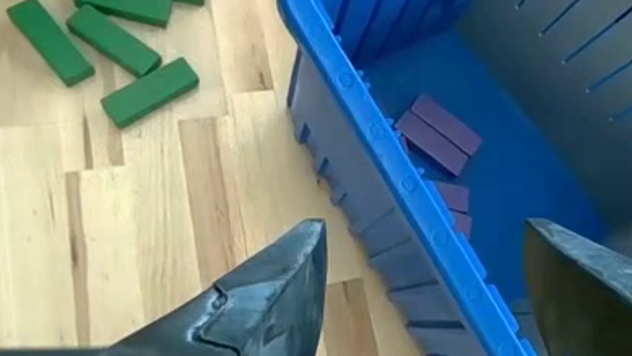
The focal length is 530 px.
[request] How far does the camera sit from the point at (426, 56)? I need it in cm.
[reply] 52.7 cm
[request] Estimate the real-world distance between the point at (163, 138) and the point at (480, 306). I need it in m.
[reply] 0.293 m
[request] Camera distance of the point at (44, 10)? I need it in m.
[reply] 0.447 m
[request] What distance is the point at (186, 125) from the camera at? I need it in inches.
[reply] 18.0 in
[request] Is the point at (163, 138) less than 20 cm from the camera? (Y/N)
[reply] N
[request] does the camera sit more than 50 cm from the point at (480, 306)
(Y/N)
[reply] N
